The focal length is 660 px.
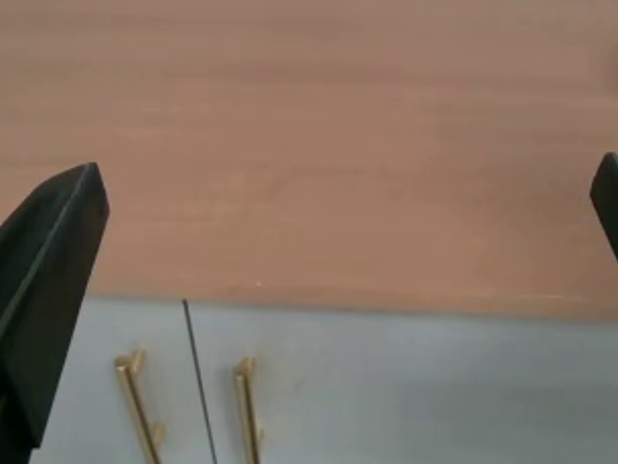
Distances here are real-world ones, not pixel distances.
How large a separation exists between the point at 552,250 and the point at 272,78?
0.875 feet

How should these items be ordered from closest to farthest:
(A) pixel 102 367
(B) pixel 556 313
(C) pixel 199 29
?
1. (B) pixel 556 313
2. (A) pixel 102 367
3. (C) pixel 199 29

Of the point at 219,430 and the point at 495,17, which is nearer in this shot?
the point at 219,430

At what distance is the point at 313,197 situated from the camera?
409 millimetres

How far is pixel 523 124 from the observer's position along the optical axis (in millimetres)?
477

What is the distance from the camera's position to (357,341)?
1.316 feet

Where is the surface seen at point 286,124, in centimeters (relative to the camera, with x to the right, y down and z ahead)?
(-1.7, -7.9, 47.5)

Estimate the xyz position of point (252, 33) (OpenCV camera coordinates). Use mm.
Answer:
(-53, -184, 596)

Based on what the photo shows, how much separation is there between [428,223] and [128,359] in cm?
21.2

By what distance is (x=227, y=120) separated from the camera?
1.573ft

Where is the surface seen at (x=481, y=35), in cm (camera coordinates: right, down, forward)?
(15.9, -18.3, 60.0)

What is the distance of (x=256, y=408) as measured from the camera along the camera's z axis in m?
0.47

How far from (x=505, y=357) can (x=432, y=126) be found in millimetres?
172

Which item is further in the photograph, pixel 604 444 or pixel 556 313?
pixel 604 444

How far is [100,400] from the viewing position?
475mm

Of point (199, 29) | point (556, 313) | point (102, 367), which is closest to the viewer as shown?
point (556, 313)

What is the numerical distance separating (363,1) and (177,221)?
38.3 cm

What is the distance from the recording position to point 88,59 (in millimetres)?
553

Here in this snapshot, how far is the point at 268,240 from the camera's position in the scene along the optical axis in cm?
37.9

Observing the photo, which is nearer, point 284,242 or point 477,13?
point 284,242

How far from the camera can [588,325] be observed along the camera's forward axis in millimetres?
376

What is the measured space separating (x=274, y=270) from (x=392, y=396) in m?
0.14

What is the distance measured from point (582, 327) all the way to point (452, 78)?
0.24m
